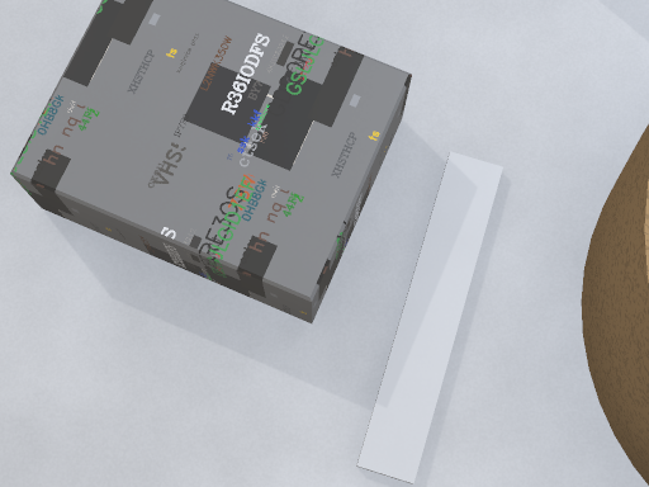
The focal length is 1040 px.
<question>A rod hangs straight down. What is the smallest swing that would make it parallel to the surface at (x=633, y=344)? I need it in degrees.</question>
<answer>Approx. 3 deg</answer>
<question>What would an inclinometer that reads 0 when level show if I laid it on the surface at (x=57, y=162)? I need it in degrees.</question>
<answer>Approx. 0 deg</answer>
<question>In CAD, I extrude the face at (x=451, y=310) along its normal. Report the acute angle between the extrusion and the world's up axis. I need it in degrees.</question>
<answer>Approx. 0 deg</answer>
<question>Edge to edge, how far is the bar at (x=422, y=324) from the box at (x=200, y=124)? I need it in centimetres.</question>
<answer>Approx. 1.6 centimeters</answer>
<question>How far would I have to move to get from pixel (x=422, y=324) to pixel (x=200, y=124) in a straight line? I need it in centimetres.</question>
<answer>Approx. 7.9 centimeters</answer>
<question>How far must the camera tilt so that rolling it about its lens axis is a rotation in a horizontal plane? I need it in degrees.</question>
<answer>Approx. 14 deg</answer>
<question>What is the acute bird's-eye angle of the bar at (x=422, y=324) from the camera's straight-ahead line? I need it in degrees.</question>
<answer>Approx. 15 deg</answer>
